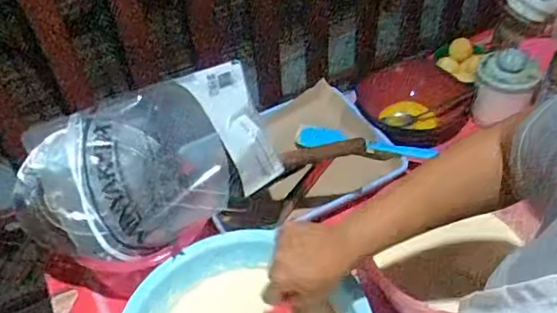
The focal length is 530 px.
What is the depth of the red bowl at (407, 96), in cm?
93.0
